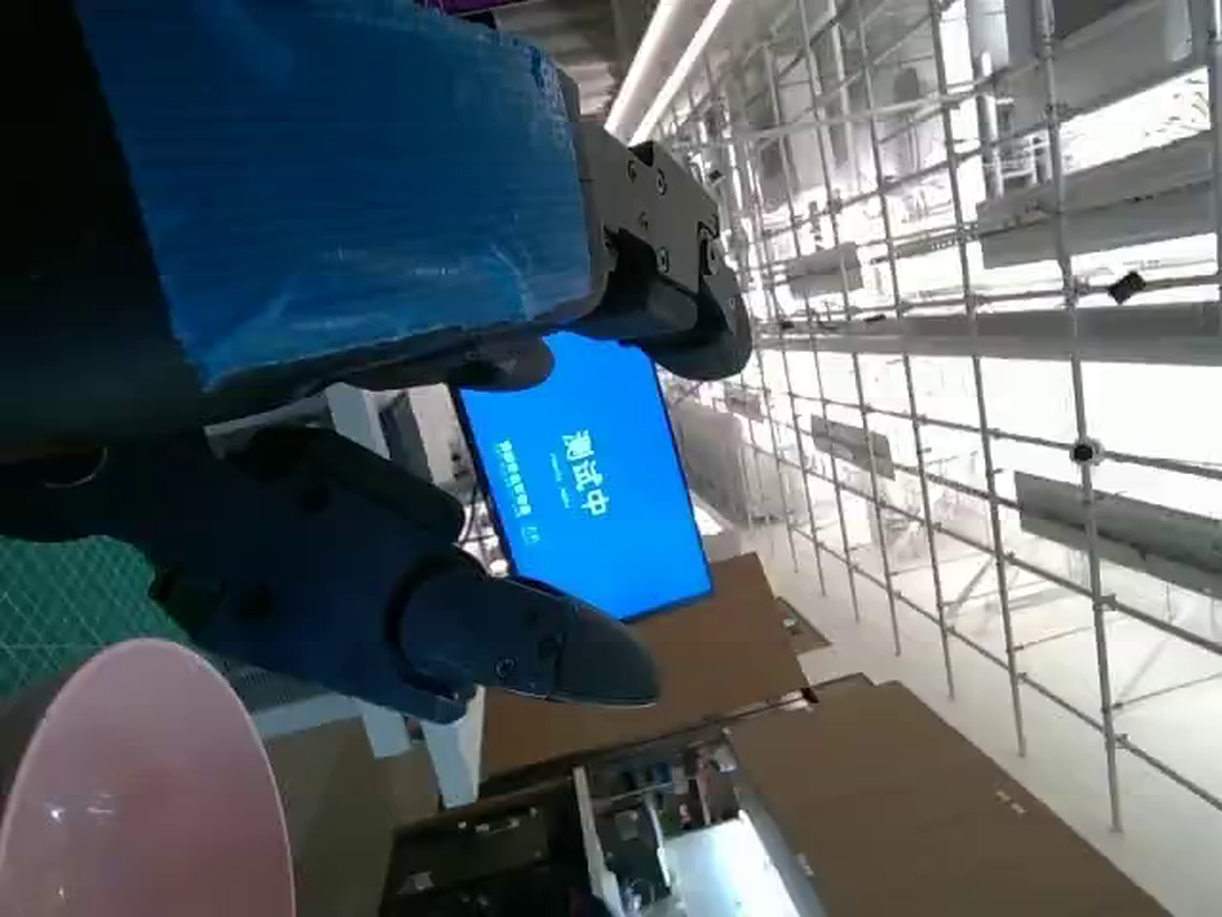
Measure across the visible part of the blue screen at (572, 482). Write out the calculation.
Actual span ≈ 31.9 cm
Endpoints: (489, 508), (677, 450)
Apparent span = √((677 − 489)² + (508 − 450)²) = 197 px
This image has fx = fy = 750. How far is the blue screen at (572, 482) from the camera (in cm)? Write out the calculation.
Depth = focal length × actual span ÷ apparent span = 750 × 31.9 ÷ 197 = 121.4 cm
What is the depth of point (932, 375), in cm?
354.1
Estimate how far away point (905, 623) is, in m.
4.06
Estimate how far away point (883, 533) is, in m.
4.07
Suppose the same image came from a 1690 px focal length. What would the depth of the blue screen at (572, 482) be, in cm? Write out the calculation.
Depth = focal length × actual span ÷ apparent span = 1690 × 31.9 ÷ 197 = 273.7 cm
